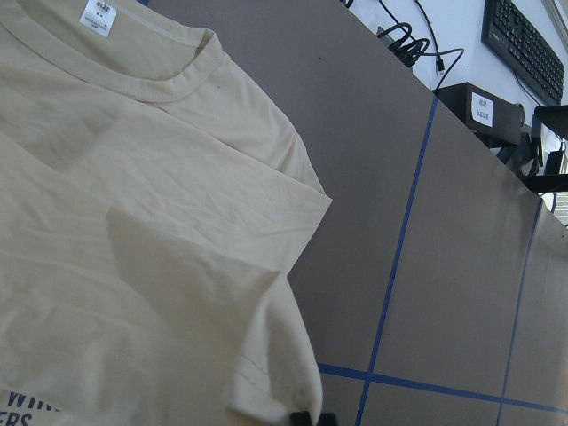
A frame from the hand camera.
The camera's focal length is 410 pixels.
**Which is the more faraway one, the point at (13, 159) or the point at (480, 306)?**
the point at (480, 306)

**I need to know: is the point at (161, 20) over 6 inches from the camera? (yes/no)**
yes

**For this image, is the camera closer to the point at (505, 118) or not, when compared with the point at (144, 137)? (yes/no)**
no

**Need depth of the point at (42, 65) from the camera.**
11 inches

